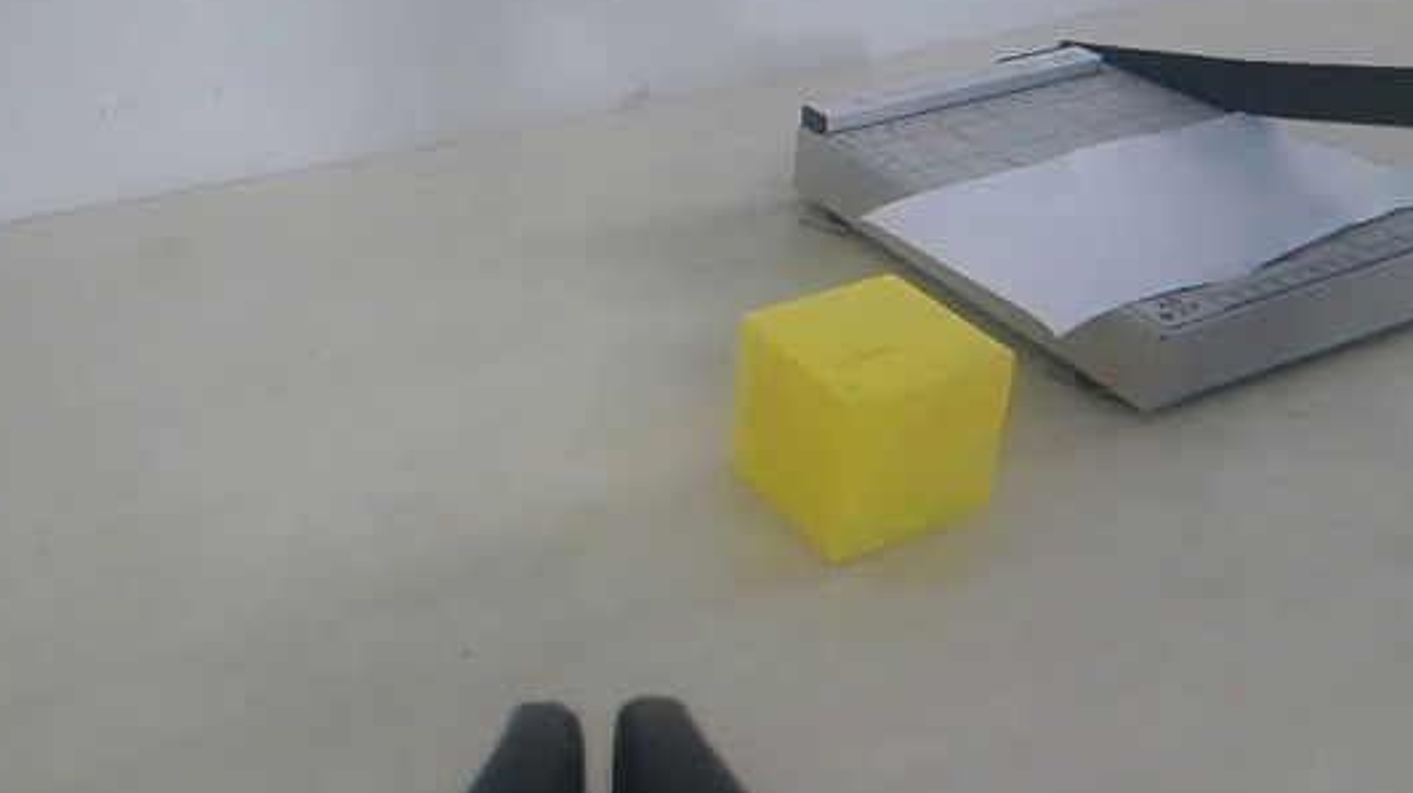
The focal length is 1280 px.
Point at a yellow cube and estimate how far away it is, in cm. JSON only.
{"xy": [868, 395], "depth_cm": 36.9}
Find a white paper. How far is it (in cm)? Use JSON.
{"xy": [1081, 235], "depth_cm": 49.8}
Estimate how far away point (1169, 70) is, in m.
0.622
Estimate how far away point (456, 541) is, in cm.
41.4
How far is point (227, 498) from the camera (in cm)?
43.2
